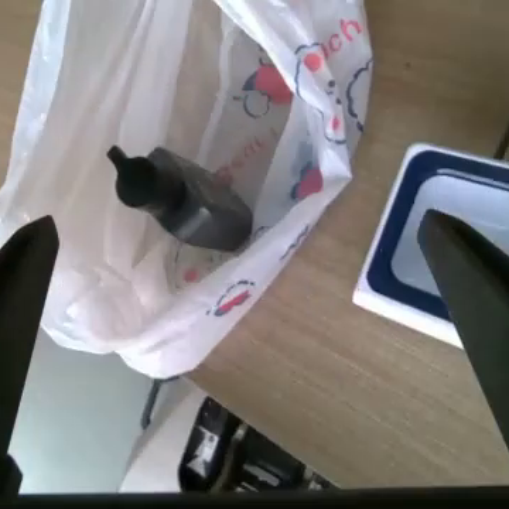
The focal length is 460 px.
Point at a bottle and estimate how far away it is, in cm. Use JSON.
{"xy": [188, 198], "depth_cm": 29.3}
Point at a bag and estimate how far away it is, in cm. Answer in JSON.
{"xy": [118, 306], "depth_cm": 35.0}
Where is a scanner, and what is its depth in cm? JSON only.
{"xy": [501, 212], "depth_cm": 24.8}
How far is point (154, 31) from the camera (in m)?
0.373
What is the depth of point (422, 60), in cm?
33.3
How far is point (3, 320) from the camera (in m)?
0.091
